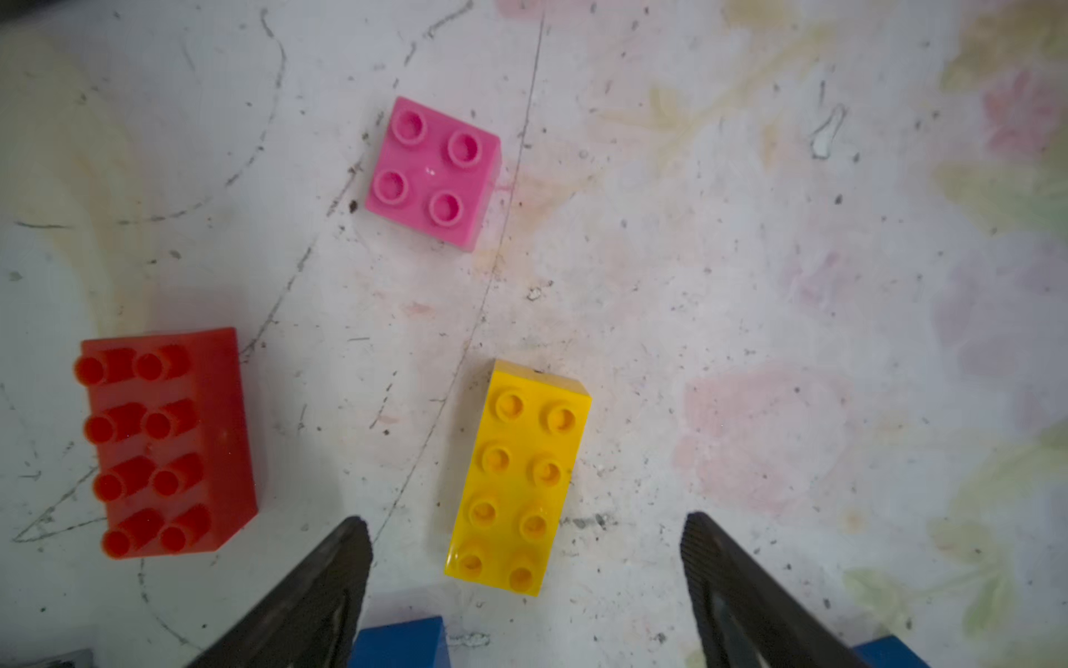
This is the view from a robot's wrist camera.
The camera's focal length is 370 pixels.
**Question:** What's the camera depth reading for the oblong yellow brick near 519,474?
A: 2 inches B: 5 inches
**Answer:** B

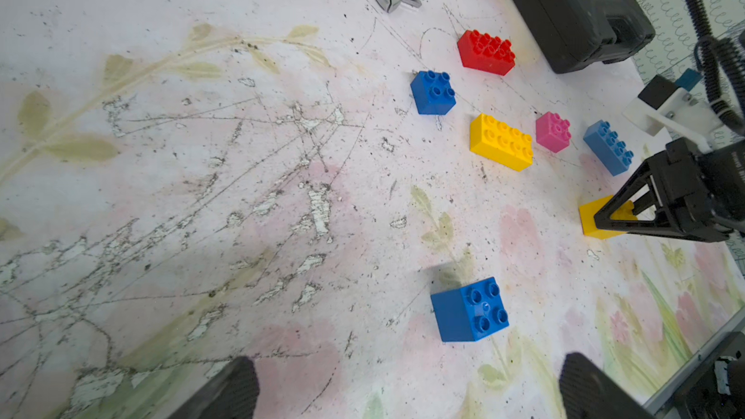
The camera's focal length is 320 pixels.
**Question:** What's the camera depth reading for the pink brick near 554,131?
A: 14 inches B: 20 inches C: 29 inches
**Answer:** A

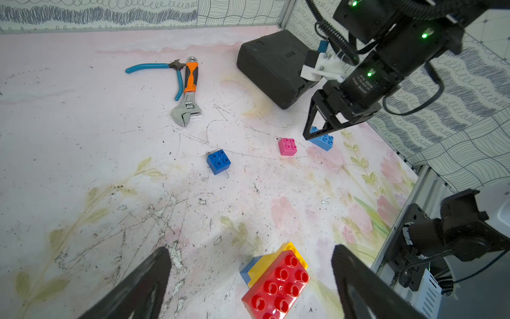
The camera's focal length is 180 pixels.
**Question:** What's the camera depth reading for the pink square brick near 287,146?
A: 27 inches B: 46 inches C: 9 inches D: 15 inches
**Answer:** D

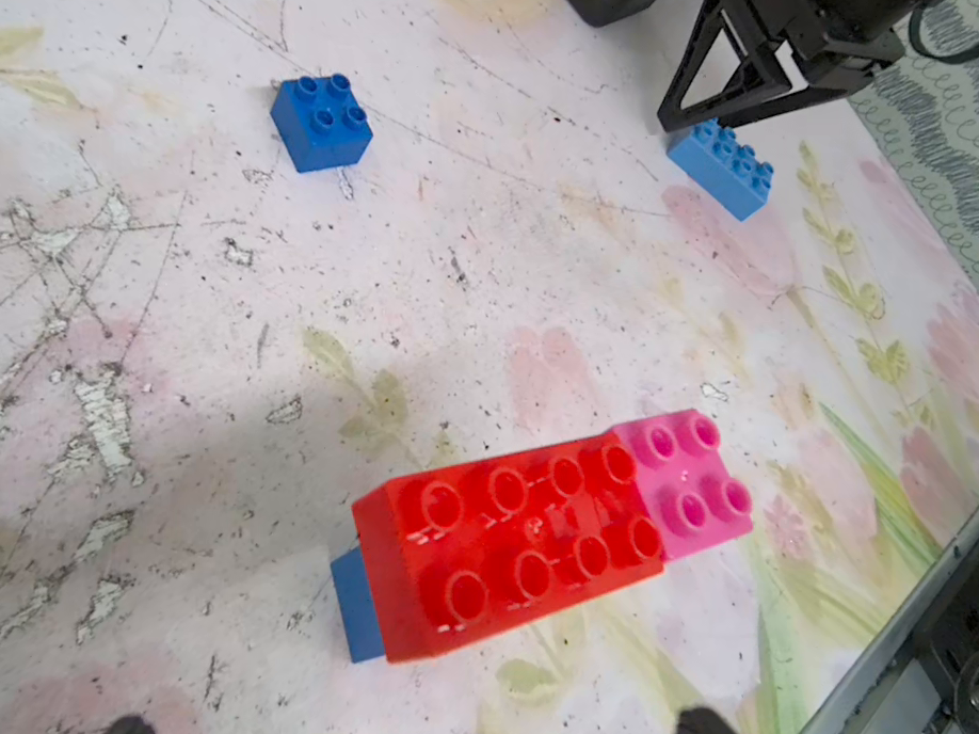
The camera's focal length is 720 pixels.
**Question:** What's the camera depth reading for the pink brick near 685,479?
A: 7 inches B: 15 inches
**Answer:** A

